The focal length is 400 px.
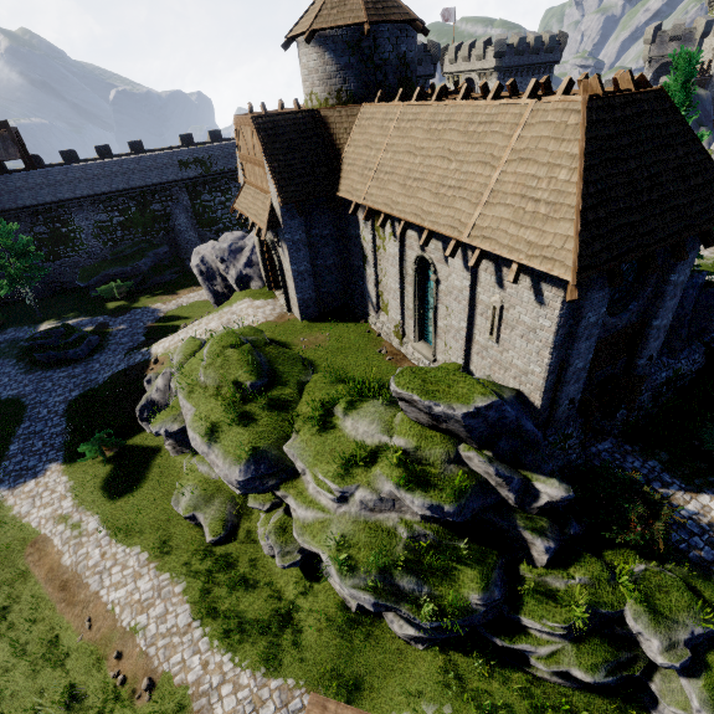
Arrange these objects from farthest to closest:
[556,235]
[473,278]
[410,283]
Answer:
1. [410,283]
2. [473,278]
3. [556,235]

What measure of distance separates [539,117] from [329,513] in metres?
12.1

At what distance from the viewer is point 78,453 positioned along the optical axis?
19.6 m

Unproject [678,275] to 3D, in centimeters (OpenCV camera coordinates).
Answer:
(929, -238, 1147)

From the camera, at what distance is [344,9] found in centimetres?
1565

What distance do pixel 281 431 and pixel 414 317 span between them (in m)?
6.84

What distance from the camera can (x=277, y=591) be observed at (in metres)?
13.4

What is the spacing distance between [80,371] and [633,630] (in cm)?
2915

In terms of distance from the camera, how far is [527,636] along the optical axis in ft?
34.1

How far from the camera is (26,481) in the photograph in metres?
18.5

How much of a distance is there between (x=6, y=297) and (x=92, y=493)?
3174 cm

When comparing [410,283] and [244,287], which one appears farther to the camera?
[244,287]

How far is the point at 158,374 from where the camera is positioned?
20234mm

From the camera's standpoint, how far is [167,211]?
132 feet

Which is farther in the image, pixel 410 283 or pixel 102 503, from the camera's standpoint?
pixel 102 503

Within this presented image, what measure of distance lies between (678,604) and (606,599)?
1650 millimetres

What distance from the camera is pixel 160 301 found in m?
34.0

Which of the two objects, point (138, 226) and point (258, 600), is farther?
point (138, 226)

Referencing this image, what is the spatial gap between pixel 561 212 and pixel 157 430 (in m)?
16.9

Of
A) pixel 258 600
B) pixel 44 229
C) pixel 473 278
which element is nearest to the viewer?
pixel 473 278

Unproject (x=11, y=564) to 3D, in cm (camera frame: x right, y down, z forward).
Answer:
(-1376, 825, 1600)

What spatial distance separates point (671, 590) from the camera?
10219 millimetres

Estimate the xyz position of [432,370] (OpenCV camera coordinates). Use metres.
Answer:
(2.05, 0.36, 10.76)
